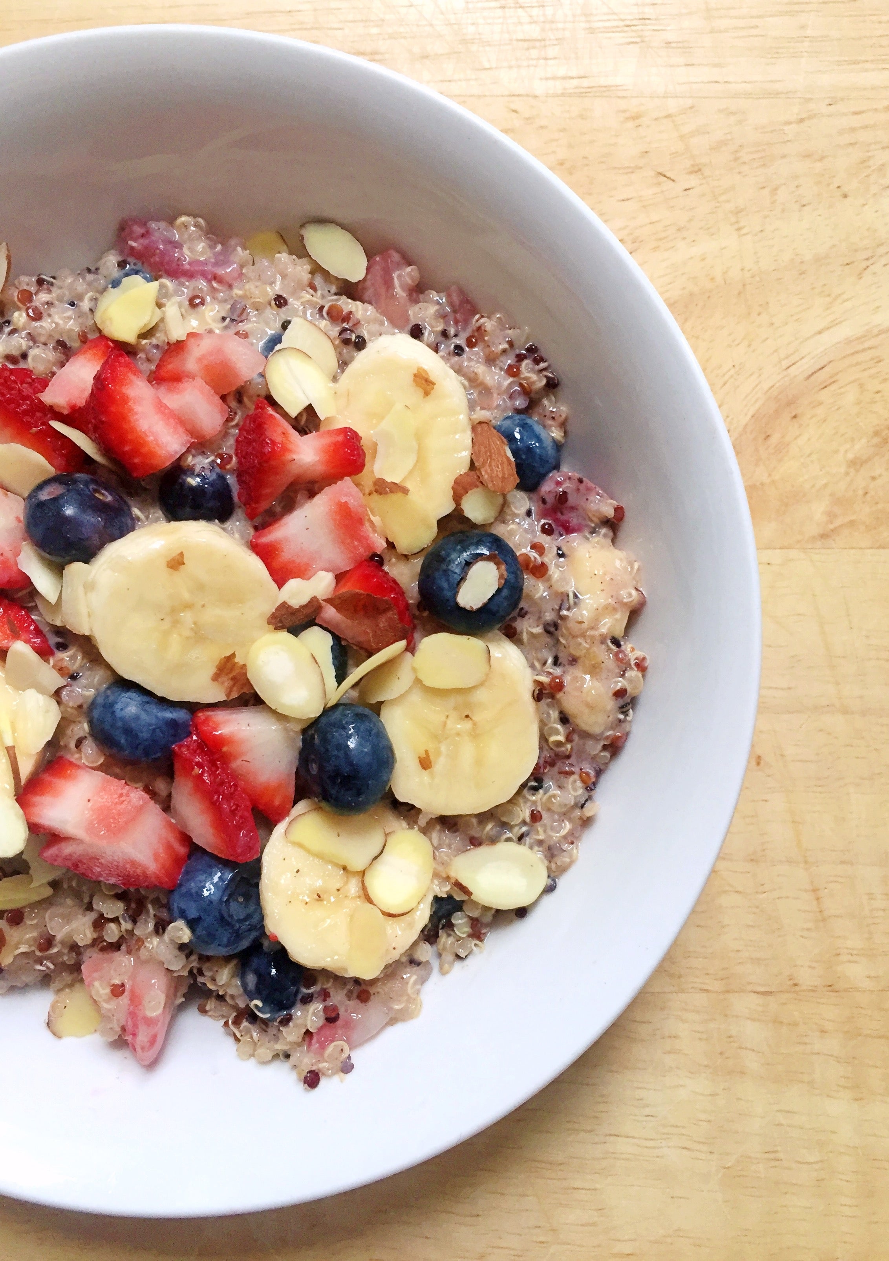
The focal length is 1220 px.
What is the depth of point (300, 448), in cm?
19.0
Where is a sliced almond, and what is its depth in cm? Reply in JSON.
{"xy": [501, 874], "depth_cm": 19.8}
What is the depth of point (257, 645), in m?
0.189
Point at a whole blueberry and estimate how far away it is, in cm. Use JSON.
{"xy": [347, 758], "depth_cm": 18.3}
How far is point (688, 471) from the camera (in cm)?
18.4
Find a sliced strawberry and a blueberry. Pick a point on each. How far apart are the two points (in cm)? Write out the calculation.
Sliced strawberry: pixel (103, 827), depth ≈ 18.8 cm
Blueberry: pixel (76, 516), depth ≈ 18.3 cm
Gap across the image ≈ 4.8 cm
Depth gap = 18.8 - 18.3 = 0.5 cm
Distance = √(gap across the image² + depth gap²) = √(4.8² + 0.5²) = 4.8 cm
